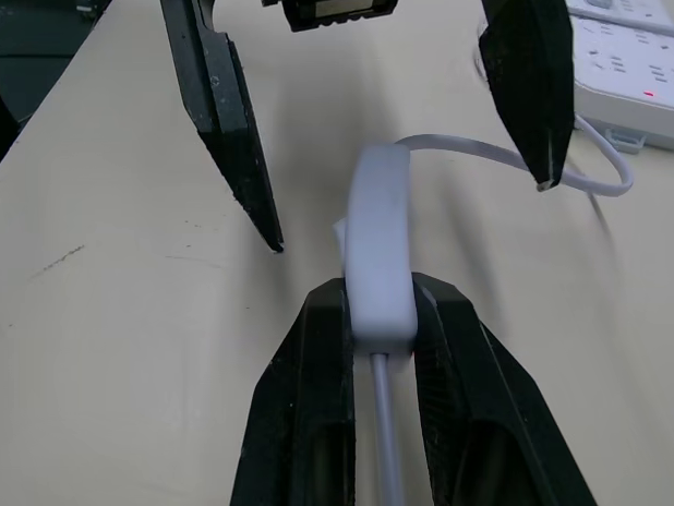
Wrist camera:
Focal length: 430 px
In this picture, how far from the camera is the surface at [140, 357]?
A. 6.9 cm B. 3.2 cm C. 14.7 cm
C
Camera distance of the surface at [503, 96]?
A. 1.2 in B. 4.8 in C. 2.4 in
B
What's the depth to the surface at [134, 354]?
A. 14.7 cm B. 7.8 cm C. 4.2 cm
A
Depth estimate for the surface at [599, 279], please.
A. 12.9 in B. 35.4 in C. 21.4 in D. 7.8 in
D
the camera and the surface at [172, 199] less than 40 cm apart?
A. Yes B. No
A
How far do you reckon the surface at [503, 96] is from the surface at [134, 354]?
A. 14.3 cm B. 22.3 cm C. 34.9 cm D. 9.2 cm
A
